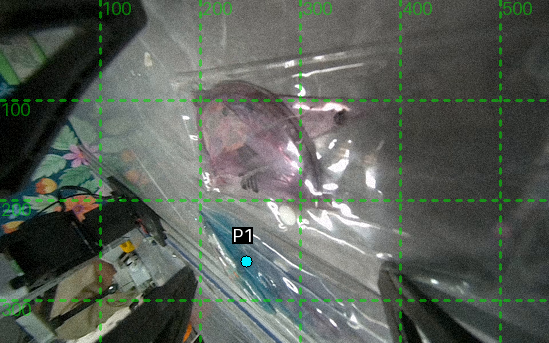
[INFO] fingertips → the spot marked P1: 9.4 cm.
